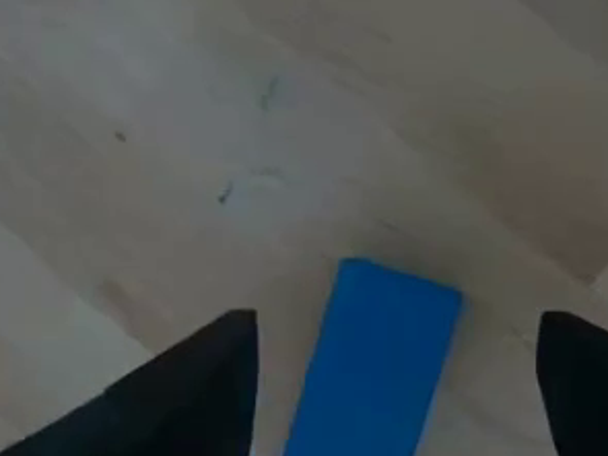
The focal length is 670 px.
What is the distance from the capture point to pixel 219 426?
0.08 metres

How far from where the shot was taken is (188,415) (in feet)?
0.23

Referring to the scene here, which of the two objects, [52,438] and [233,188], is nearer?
[52,438]

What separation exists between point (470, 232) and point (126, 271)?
9.0 cm

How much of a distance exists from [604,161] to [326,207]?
0.07 m

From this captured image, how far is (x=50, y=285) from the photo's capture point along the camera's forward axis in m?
0.18

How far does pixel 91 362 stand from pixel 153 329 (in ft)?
0.07

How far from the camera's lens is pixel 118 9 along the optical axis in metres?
0.17

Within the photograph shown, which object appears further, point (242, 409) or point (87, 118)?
point (87, 118)

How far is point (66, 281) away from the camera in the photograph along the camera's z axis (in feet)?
0.60

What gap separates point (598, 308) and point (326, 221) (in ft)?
0.23

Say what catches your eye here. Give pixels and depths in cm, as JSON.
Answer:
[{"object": "blue block", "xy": [349, 403], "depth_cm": 15.5}]

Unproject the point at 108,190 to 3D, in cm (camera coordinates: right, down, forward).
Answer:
(-5.1, -1.0, 17.8)

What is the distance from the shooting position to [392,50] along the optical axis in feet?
0.53

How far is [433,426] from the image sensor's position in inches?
6.47

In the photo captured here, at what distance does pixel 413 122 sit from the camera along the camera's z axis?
16.1 cm

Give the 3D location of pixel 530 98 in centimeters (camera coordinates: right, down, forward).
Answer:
(5.4, -3.1, 15.5)

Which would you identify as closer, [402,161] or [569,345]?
[569,345]
